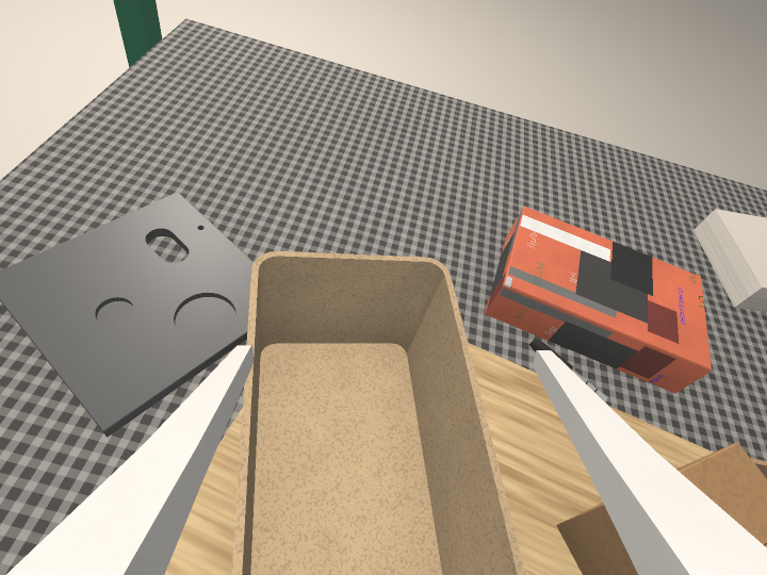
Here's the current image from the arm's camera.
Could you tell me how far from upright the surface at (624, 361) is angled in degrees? 0
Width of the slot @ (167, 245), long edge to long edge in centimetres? 1.9
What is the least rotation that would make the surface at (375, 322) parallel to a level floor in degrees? 90
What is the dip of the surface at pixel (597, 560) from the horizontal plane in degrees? 90
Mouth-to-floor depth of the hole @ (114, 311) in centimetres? 0.4
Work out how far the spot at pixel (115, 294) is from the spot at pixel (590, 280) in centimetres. 32.3
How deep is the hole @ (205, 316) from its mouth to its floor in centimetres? 0.5
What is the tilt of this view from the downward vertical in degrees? 39
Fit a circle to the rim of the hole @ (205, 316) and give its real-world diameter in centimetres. 3.7
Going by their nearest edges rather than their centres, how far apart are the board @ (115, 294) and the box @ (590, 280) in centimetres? 14.1
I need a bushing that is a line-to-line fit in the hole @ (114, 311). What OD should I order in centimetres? 2.1
